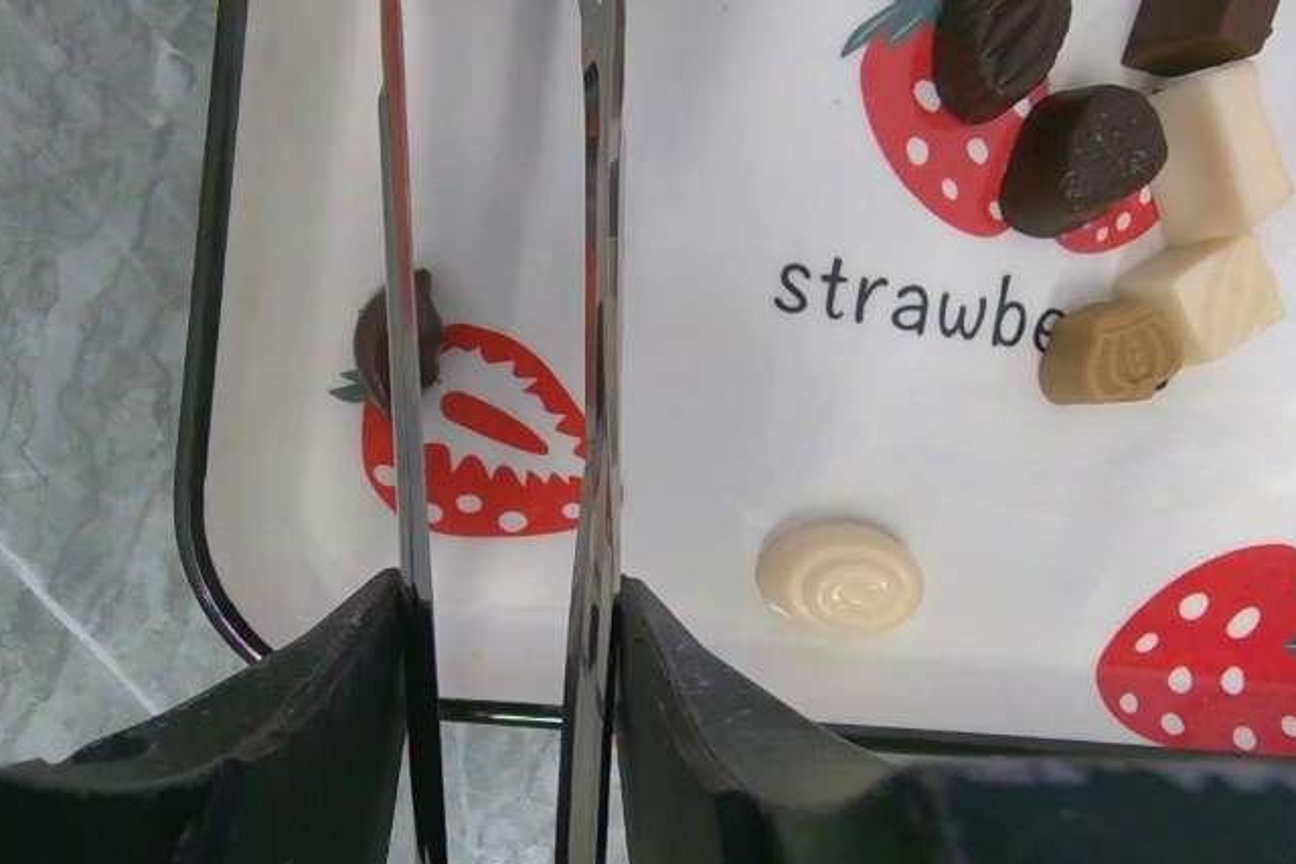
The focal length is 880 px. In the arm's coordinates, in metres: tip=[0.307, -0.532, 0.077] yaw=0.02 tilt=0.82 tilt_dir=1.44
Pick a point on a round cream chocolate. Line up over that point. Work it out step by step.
Round cream chocolate: at (835, 571)
Going straight down, the gripper lands at: (489, 550)
Offset right in the picture ≈ 0.081 m
Offset up in the picture ≈ -0.005 m
Picture right, in the arm's axes = (cos(yaw), sin(yaw)) = (cos(0.02), sin(0.02)) = (1.000, 0.020)
Picture up, in the arm's axes = (-sin(yaw), cos(yaw)) = (-0.020, 1.000)
Move = offset right · picture right + offset up · picture up = 0.081 · (1.000, 0.020) + (-0.005) · (-0.020, 1.000) = (0.081, -0.003) m
New position = tip + move = (0.307, -0.532) + (0.081, -0.003) = (0.388, -0.535) m
Length of the move = √(0.081² + (-0.003)²) = 0.081 m
Lined up before the move (within 0.02 m)? 0.081 ≥ 0.02, so no
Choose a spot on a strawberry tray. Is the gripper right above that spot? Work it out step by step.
Strawberry tray: at (1157, 541)
Going straight down, the gripper lands at: (489, 550)
Offset right in the picture ≈ 0.172 m
Offset up in the picture ≈ 0.001 m
Picture right, in the arm's axes = (cos(yaw), sin(yaw)) = (cos(0.02), sin(0.02)) = (1.000, 0.020)
Picture up, in the arm's axes = (-sin(yaw), cos(yaw)) = (-0.020, 1.000)
Move = offset right · picture right + offset up · picture up = 0.172 · (1.000, 0.020) + 0.001 · (-0.020, 1.000) = (0.172, 0.004) m
New position = tip + move = (0.307, -0.532) + (0.172, 0.004) = (0.479, -0.528) m
Length of the move = √(0.172² + 0.004²) = 0.172 m
Lined up (within 0.02 m)? 0.172 ≥ 0.02, so no
